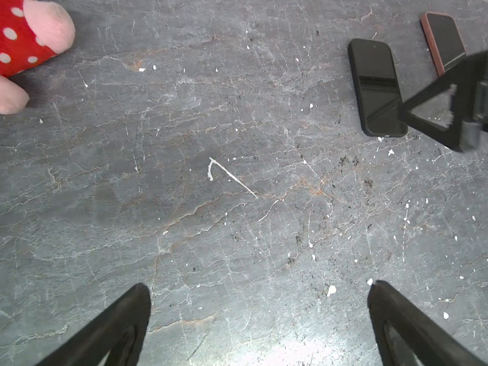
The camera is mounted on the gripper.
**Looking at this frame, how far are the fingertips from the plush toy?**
Approx. 29.0 centimetres

